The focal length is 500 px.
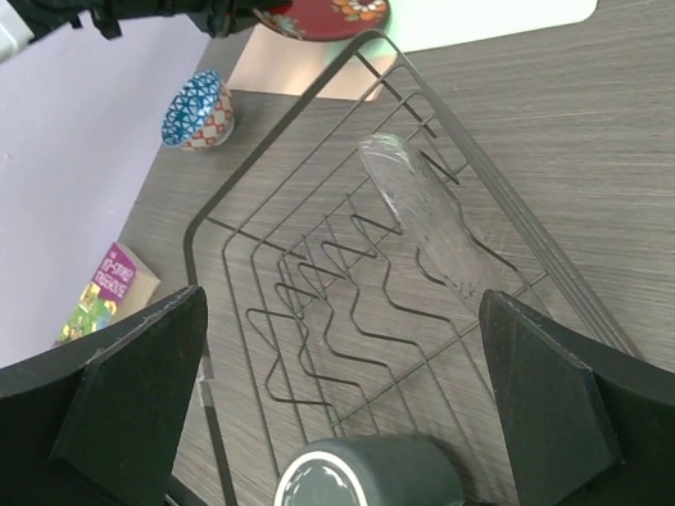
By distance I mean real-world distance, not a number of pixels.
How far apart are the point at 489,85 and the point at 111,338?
416 millimetres

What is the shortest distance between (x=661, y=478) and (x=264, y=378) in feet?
1.445

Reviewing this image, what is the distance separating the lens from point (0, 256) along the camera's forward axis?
69.4cm

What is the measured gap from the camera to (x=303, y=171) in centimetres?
55.6

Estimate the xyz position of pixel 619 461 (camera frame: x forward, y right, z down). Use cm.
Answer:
(7.2, 4.1, 3.0)

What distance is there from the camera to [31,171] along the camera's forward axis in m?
0.703

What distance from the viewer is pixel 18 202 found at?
2.295ft

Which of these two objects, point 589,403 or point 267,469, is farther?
point 267,469

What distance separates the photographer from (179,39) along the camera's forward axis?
819mm

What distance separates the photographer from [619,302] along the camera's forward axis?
12.30 inches

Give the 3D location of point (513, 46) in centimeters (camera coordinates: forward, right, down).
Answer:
(43.7, 15.7, -18.3)

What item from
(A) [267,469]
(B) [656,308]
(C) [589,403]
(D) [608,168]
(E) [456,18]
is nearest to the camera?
(C) [589,403]

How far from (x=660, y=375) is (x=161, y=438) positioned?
0.103m

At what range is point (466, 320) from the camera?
14.68 inches

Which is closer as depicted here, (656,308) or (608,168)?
(656,308)

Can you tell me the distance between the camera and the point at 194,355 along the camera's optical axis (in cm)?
14.0

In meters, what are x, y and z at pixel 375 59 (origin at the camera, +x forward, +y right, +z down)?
(0.545, 0.042, -0.212)

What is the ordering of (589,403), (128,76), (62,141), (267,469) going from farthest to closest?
(128,76), (62,141), (267,469), (589,403)

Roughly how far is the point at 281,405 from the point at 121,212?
493 mm

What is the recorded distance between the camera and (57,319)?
0.757m

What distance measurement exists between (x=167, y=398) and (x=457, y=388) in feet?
0.908

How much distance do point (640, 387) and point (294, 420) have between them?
1.290ft
